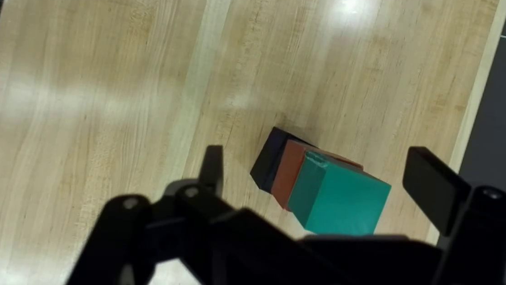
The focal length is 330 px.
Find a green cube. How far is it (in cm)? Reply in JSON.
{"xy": [337, 199], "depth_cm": 20.7}
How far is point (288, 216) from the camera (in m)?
0.430
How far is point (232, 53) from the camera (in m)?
0.401
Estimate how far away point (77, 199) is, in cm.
38.7
